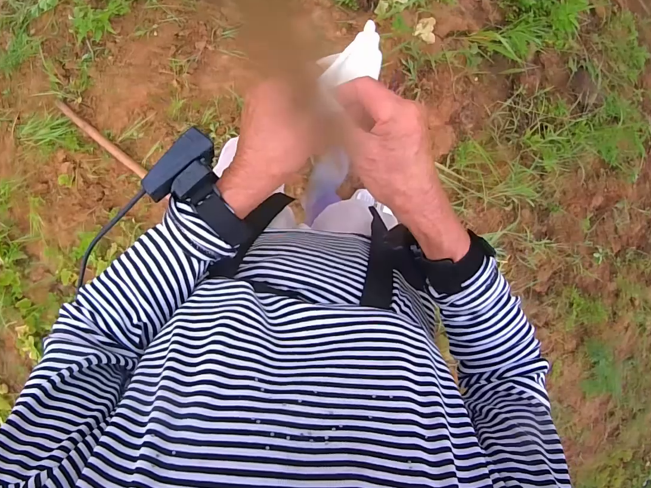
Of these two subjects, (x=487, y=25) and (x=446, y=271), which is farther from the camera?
(x=487, y=25)

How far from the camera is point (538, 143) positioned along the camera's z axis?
3.310 ft

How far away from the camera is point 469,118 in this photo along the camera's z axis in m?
1.11

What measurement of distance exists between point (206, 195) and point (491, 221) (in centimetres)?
108.5

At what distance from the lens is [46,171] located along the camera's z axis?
1.07 metres

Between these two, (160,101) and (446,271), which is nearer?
(446,271)

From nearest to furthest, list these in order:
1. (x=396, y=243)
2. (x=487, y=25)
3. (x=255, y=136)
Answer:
1. (x=255, y=136)
2. (x=396, y=243)
3. (x=487, y=25)

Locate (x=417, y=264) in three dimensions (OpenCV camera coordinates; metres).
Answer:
(0.085, 0.019, 0.330)

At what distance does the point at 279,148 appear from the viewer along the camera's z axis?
0.28 metres

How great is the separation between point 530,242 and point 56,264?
1838 millimetres

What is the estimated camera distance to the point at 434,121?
1.10 meters

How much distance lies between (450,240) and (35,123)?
4.651 feet

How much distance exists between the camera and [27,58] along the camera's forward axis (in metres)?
0.87

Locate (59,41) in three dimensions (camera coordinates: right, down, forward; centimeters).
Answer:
(-89.2, -69.3, 87.3)

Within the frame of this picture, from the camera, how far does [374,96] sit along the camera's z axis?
0.25 meters

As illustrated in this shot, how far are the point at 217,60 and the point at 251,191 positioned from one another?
3.070ft

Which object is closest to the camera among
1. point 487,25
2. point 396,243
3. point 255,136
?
point 255,136

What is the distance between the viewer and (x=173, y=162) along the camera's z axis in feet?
0.91

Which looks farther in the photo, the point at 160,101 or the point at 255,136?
the point at 160,101

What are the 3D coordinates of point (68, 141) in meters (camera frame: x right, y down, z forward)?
(-0.904, -0.355, 1.034)

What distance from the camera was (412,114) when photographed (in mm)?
246

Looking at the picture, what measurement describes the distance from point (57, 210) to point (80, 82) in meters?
0.51

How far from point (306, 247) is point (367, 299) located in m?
0.09
